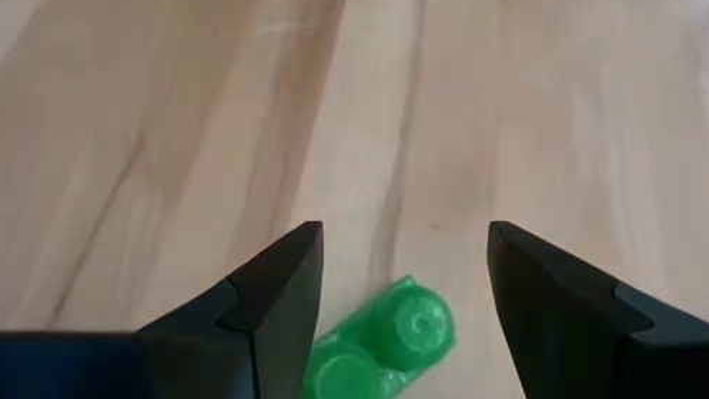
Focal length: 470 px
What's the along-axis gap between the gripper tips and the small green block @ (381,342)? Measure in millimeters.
24mm.
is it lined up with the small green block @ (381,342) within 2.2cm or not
No
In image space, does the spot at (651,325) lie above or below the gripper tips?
Below.
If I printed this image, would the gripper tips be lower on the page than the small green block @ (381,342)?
No.
